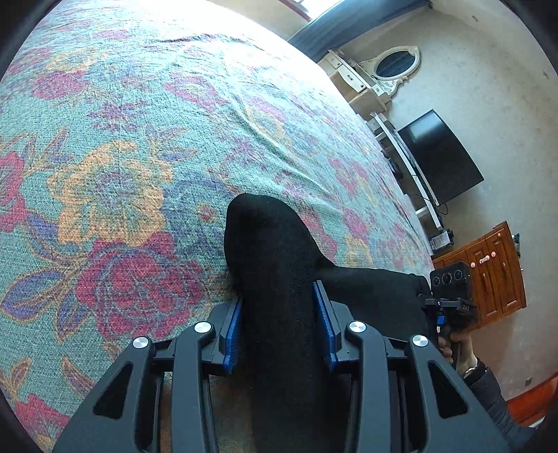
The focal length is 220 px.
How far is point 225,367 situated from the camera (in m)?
0.060

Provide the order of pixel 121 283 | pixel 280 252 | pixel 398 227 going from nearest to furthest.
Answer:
1. pixel 121 283
2. pixel 280 252
3. pixel 398 227

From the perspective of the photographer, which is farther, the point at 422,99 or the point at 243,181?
the point at 422,99

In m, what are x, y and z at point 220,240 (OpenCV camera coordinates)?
(-0.036, 0.005, 0.127)

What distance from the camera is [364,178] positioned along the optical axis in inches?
16.80

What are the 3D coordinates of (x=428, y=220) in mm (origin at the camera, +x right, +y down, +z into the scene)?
(1274, -108, 1494)

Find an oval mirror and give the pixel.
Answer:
[398, 64]

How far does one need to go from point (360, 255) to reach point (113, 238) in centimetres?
26.2

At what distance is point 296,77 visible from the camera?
51.2cm

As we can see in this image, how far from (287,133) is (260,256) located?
0.762 feet

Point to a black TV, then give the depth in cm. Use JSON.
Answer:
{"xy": [442, 157], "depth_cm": 137.7}

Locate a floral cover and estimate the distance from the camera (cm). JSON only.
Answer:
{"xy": [122, 157], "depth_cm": 10.1}

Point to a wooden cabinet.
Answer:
(495, 274)

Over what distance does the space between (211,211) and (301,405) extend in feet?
0.394

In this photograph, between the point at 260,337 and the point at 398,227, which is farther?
the point at 398,227

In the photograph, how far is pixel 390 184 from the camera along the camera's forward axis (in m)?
0.611

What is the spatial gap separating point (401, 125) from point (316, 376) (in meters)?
2.607

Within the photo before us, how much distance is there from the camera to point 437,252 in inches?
56.13

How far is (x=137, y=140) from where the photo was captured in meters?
0.113

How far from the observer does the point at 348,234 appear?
26.4 cm

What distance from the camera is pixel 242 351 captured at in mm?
99
